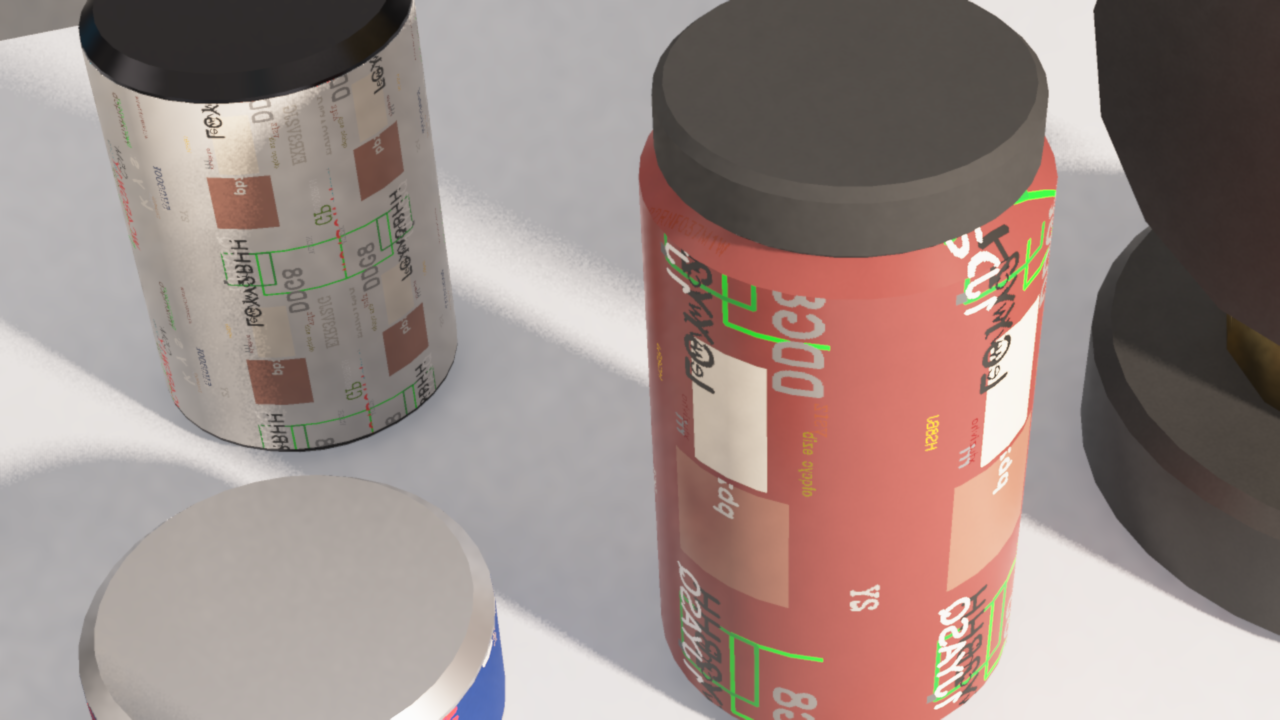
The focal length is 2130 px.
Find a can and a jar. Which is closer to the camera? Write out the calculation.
Can: at (279, 209), depth ≈ 46.7 cm
Jar: at (843, 348), depth ≈ 36.8 cm
Comparison: 36.8 < 46.7
Closer to the camera: jar
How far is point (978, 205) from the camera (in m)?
0.36
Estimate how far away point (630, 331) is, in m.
0.55
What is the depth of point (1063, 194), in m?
0.58
